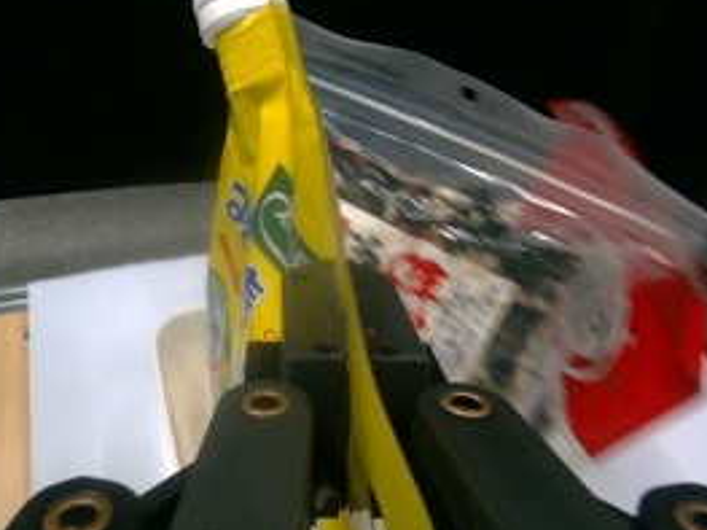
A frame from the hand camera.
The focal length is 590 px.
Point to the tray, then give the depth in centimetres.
(184, 353), 35 centimeters
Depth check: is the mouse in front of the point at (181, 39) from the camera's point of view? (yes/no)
not visible
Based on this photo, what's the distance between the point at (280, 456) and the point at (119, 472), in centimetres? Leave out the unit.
34
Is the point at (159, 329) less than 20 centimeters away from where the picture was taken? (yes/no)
no
